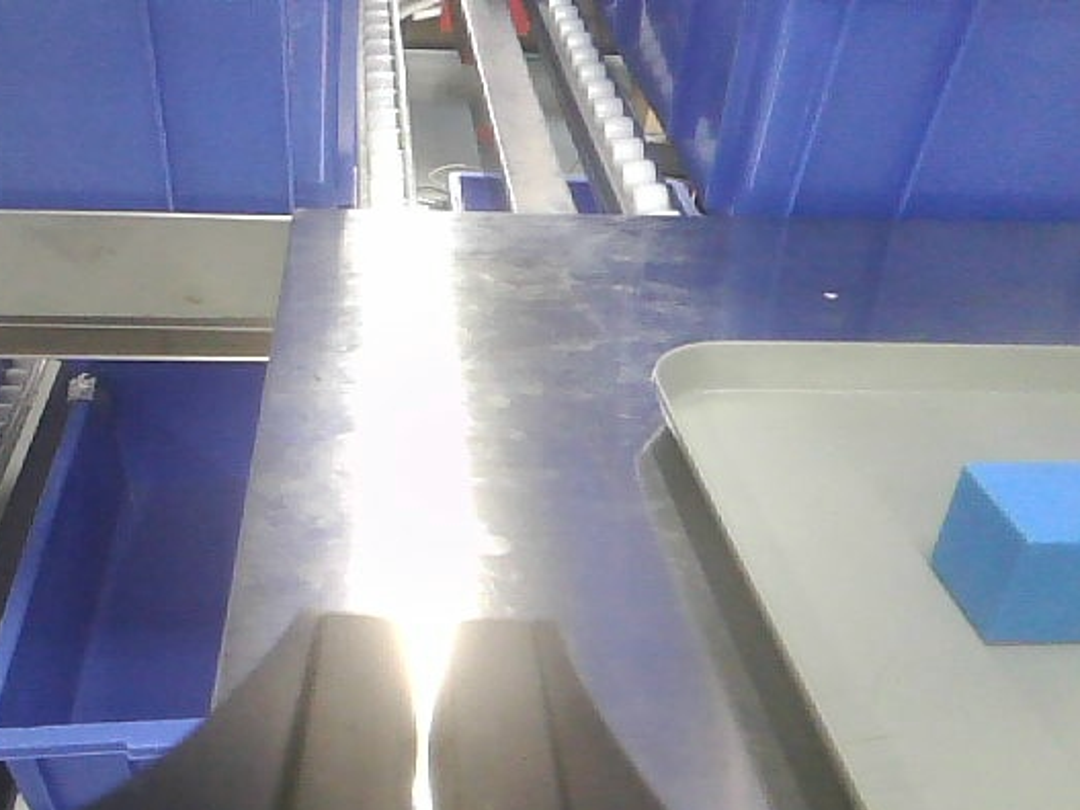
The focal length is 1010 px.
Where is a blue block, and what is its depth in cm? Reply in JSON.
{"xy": [1009, 552], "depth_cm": 25.7}
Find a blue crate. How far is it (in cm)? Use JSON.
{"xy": [103, 665], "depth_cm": 96.2}
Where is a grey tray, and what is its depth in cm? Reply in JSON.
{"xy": [826, 452], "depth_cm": 35.1}
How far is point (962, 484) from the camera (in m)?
0.278
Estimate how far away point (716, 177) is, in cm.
58.6
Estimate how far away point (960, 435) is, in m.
0.361
